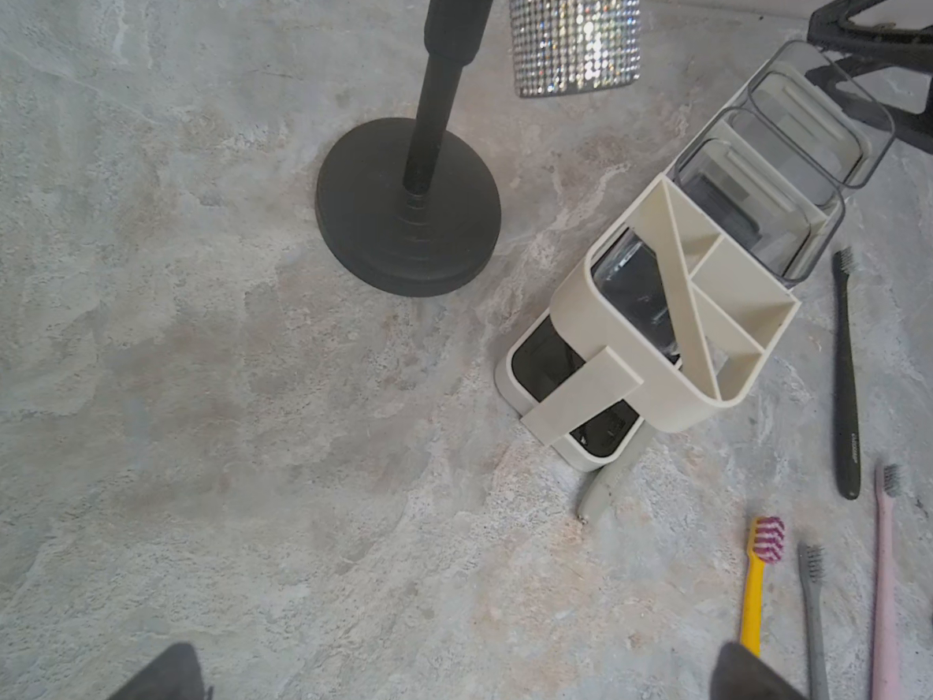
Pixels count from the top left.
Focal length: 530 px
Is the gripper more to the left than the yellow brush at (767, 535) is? Yep.
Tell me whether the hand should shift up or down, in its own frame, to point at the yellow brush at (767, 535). Down.
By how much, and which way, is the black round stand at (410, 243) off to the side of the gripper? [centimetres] Left: 2.8cm.
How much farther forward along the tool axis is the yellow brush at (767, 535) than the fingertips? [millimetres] 157mm.
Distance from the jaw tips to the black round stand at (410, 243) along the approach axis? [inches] 9.2in.
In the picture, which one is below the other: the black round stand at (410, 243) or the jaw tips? The jaw tips.
